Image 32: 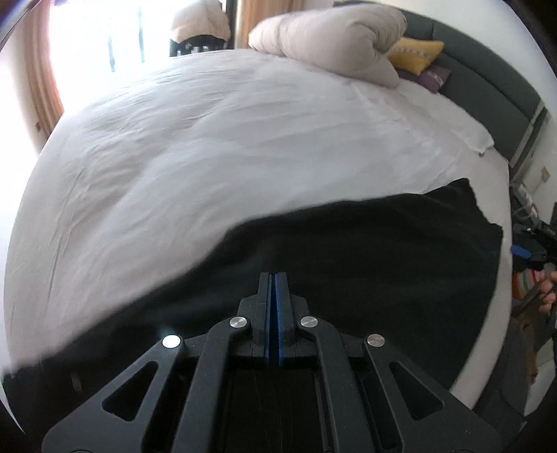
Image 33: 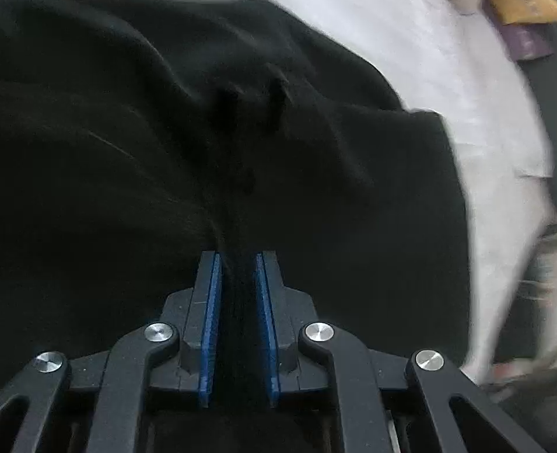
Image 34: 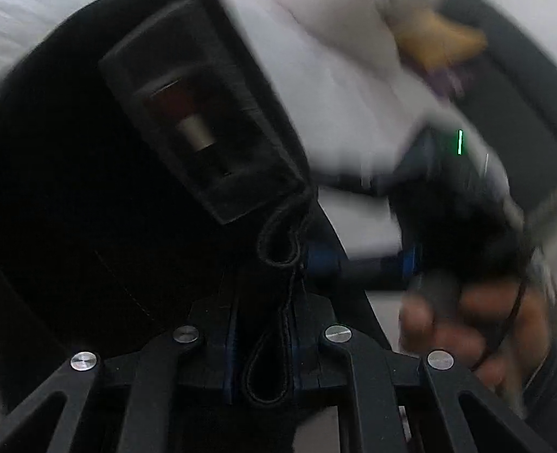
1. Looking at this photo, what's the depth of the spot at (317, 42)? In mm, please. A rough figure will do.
Approx. 1090 millimetres.
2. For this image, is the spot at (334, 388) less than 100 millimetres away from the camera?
Yes.
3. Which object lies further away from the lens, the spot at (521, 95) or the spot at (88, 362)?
The spot at (521, 95).
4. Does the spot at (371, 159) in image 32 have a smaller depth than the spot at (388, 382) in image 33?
No.
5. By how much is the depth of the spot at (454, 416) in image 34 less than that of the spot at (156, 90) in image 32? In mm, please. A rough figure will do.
448 millimetres.
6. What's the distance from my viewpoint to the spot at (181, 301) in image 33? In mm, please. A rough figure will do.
Approx. 103 millimetres.
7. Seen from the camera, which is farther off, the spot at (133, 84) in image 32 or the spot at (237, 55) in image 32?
The spot at (237, 55) in image 32.
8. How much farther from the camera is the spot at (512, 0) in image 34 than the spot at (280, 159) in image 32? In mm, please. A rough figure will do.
1074 millimetres.
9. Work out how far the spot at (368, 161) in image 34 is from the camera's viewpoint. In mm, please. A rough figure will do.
Approx. 702 millimetres.
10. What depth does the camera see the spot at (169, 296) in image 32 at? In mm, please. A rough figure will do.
Approx. 163 millimetres.
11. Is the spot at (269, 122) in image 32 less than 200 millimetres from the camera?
No.
